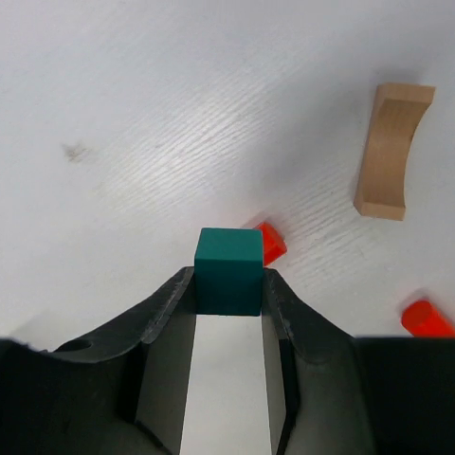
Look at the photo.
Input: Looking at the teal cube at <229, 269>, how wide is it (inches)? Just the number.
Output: 1.0
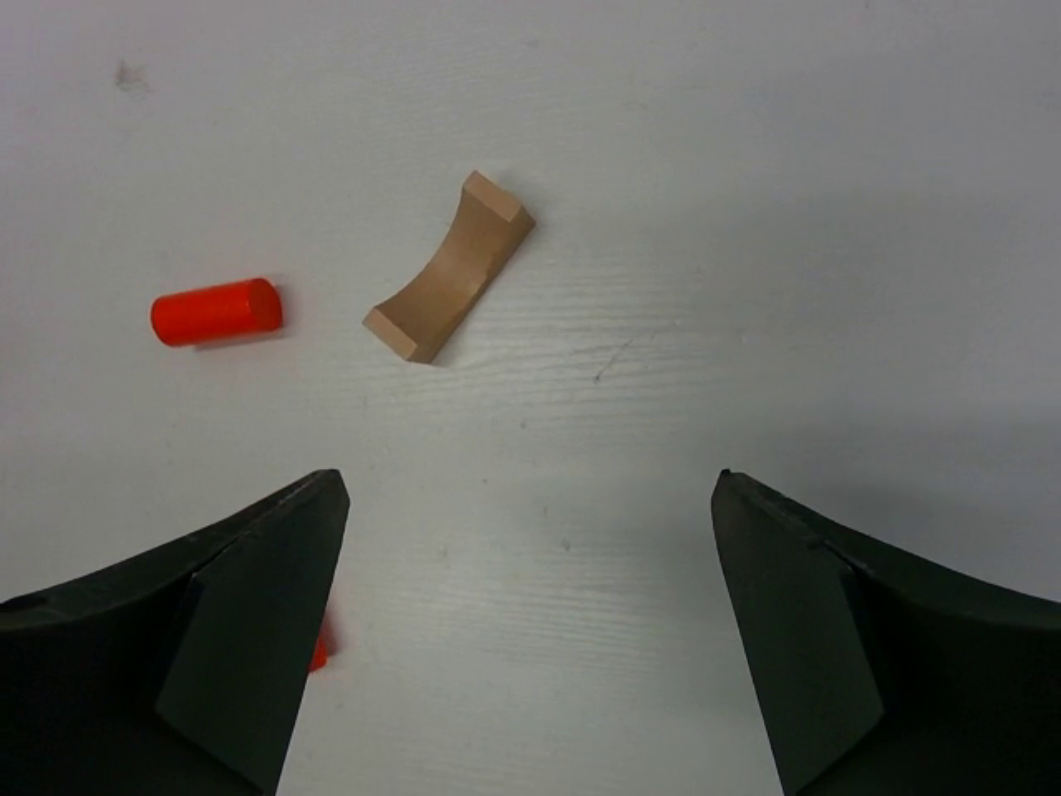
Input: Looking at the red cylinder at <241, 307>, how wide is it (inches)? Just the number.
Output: 0.8
